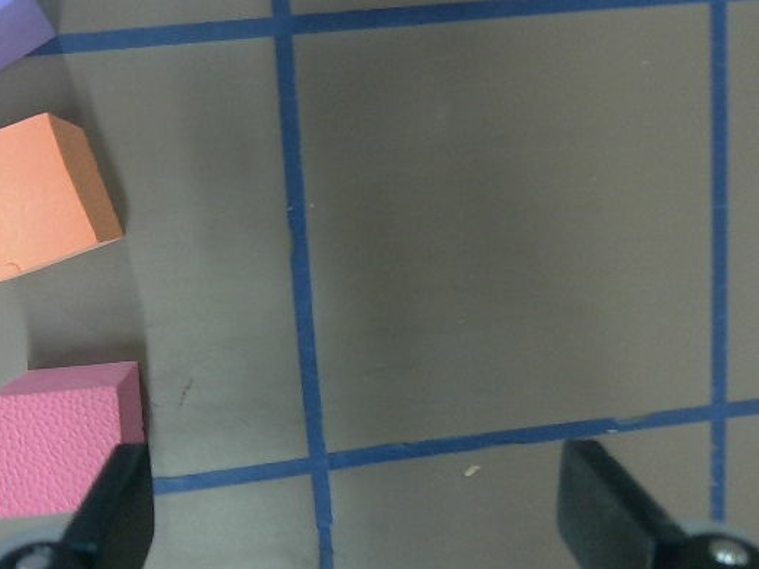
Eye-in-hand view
Relative to the TCP, is the orange block at <19, 192> off to the right?
Options: Yes | No
-> No
Relative to the hand, does the pinkish-red block at <57, 420> fall on the left or right?
Options: left | right
-> left
What vertical jog, in the gripper's frame, puts the fingertips in line with the orange block at <19, 192>?
Options: up: 5.1 centimeters | down: 5.1 centimeters
-> up: 5.1 centimeters
Tell me how far into the scene the orange block at <19, 192> sits, measured from the camera.
Options: 29.4 centimeters | 54.5 centimeters
-> 29.4 centimeters
would 30 centimeters of forward travel leave the gripper short of the pinkish-red block at <57, 420>
Options: Yes | No
-> No
